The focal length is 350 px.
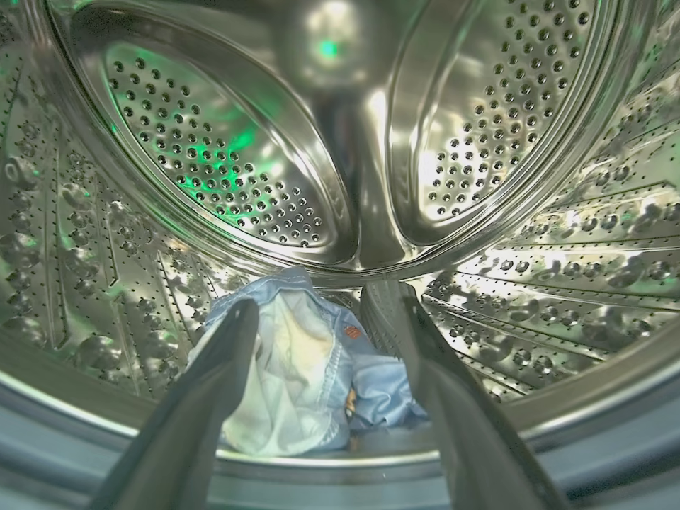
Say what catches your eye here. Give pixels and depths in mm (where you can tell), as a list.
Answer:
- steel drum (217, 148)
- light-blue garment (302, 375): 174 mm

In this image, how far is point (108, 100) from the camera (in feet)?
1.07

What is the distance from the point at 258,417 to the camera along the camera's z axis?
0.16m

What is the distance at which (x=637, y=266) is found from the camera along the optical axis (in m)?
0.25

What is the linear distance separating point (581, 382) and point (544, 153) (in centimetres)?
27.9

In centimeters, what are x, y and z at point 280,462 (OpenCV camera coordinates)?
(-2.6, 9.3, 15.4)

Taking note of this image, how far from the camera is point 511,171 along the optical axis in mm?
365

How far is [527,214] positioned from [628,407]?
26.5 cm

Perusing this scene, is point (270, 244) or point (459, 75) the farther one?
point (270, 244)

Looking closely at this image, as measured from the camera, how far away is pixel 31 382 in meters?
0.13

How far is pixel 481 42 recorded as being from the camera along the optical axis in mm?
295

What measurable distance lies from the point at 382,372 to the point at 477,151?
26.1 centimetres

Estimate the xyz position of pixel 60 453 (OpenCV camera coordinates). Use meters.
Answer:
(-0.107, 0.076, 0.128)

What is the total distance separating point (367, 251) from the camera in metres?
0.42

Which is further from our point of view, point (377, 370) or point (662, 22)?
point (662, 22)

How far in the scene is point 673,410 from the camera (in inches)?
4.57

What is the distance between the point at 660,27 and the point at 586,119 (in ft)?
0.28
